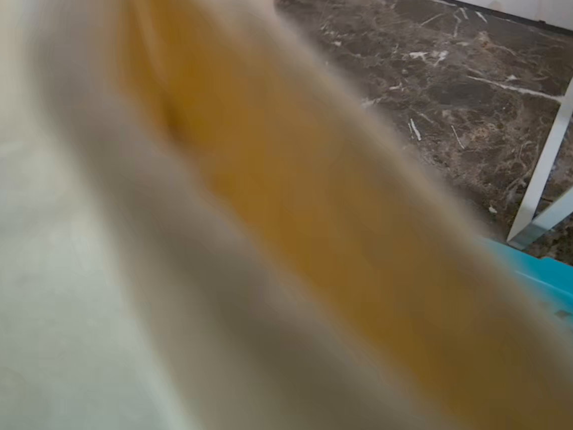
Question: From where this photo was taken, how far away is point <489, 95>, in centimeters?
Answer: Seen from the camera, point <489, 95> lies at a depth of 33.8 cm.

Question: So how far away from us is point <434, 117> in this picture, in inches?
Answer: Point <434, 117> lies at roughly 13.3 in from the camera.

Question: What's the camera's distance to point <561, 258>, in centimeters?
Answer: In this image, the depth of point <561, 258> is roughly 27.2 cm.

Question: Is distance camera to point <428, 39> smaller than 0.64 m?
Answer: yes

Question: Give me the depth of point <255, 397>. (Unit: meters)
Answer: The depth of point <255, 397> is 0.119 m.

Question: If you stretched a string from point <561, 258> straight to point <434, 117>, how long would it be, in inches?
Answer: The 3D distance between point <561, 258> and point <434, 117> comes to 6.5 in.

